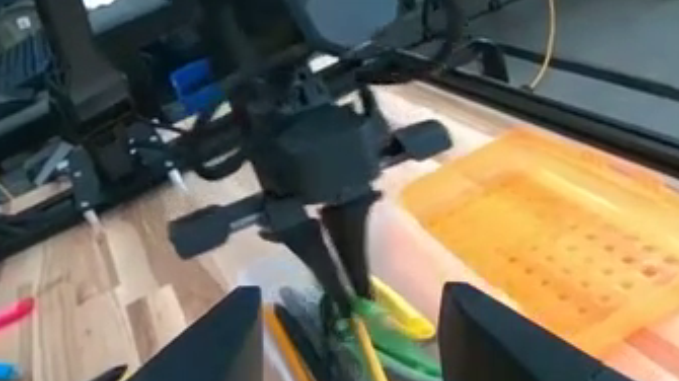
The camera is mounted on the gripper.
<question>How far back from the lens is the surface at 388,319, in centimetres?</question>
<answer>43.2 cm</answer>
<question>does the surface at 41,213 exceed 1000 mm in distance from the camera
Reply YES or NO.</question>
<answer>NO</answer>
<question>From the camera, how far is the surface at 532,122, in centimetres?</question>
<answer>62.7 cm</answer>
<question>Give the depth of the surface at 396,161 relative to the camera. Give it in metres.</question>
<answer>0.415 m</answer>
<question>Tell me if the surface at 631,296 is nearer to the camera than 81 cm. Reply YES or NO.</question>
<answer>YES</answer>
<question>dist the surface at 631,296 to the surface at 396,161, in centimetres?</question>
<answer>16.1 cm</answer>
